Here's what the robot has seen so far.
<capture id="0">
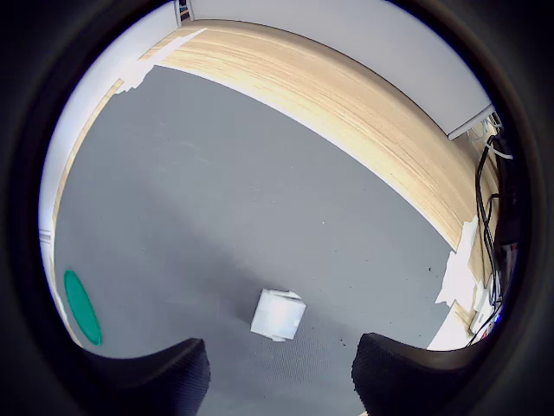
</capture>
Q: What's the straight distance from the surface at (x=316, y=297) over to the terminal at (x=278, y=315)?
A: Straight line: 1.0 inches.
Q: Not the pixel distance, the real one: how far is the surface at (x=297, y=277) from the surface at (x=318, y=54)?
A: Just about 7.0 inches.
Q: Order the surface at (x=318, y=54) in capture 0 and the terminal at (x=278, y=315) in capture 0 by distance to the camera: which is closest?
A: The terminal at (x=278, y=315) in capture 0 is in front.
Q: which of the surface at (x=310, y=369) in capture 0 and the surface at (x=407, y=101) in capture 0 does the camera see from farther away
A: The surface at (x=407, y=101) in capture 0 is farther.
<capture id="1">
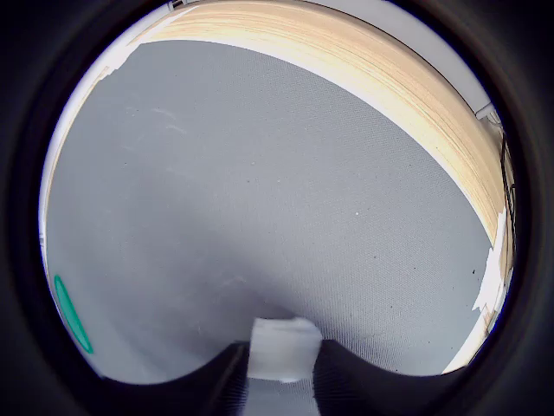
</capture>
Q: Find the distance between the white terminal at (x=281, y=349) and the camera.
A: 2.6 inches or so.
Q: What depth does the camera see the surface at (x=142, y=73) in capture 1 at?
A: It's 3.7 inches away.
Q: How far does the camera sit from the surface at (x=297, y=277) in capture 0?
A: Somewhere near 5.3 inches.
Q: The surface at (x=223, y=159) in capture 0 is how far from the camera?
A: Around 5.6 inches.
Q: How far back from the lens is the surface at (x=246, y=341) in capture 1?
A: That's 3.2 inches.
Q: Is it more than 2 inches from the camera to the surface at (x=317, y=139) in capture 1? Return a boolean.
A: True
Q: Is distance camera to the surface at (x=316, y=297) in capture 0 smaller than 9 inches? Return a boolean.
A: True
